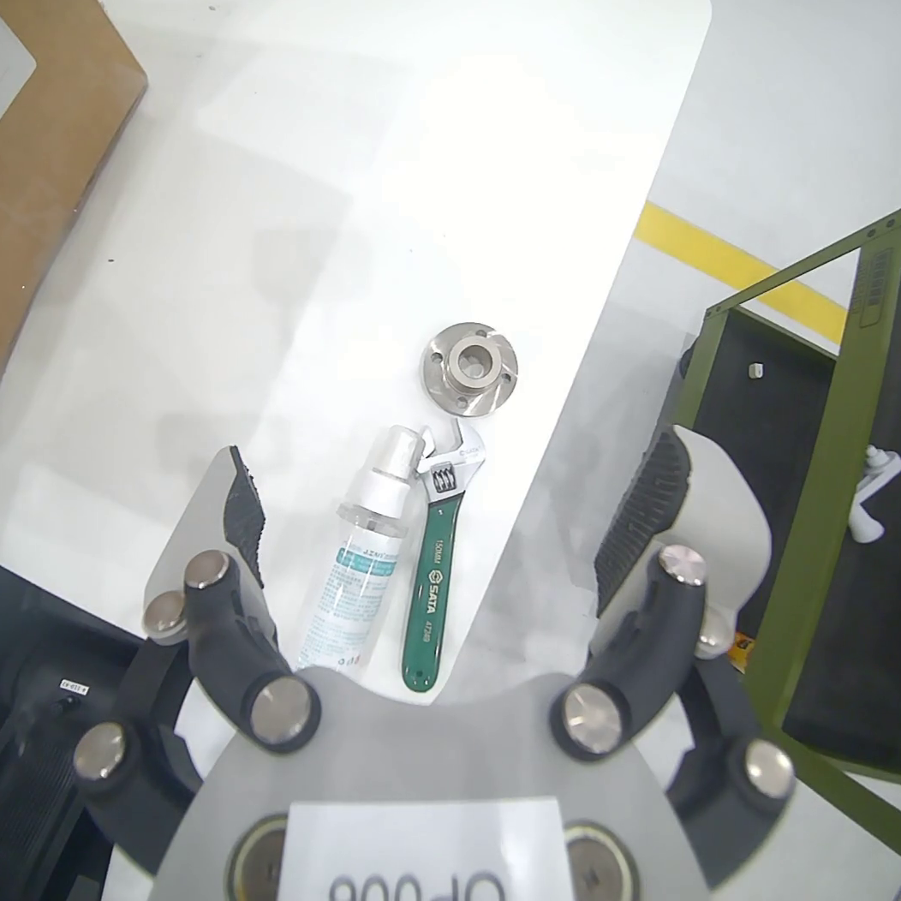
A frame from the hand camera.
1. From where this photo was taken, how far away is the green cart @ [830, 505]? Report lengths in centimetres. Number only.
43.2
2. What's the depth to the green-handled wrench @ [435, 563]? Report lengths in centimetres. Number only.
23.4
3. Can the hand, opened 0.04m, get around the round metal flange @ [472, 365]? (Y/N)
N.
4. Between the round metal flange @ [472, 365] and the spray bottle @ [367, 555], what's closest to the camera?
spray bottle
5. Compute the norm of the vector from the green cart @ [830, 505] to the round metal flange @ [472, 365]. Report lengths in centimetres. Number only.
47.5
